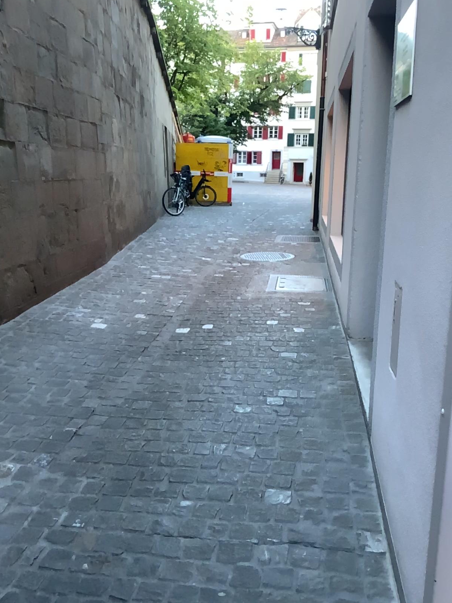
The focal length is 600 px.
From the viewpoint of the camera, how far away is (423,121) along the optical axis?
1.67 m

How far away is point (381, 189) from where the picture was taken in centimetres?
330

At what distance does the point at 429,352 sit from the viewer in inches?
59.8

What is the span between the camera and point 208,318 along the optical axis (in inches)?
183

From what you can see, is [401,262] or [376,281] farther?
[376,281]

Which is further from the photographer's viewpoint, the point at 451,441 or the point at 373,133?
the point at 373,133

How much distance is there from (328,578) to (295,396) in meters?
1.38

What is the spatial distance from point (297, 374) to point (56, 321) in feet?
6.51

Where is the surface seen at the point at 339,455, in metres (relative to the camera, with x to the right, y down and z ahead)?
(0.48, 0.65, 2.57)

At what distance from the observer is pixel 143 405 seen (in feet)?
10.3

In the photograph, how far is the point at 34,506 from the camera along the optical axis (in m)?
2.26

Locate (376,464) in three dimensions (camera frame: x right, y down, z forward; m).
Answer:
(0.59, 0.64, 2.38)

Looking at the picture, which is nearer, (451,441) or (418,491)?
(451,441)

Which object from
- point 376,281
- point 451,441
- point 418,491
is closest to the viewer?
point 451,441

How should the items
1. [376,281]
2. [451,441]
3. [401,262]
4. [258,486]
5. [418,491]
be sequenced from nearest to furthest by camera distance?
[451,441], [418,491], [401,262], [258,486], [376,281]

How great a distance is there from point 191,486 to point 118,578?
55cm

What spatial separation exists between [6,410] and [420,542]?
2.21m

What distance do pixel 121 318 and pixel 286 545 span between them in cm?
289

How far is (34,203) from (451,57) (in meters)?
4.16

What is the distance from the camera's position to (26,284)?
15.6 feet

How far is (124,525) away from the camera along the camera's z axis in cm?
214

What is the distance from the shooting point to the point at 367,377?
10.3 feet

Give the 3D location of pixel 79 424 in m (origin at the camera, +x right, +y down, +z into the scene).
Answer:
(-0.71, 0.59, 2.91)
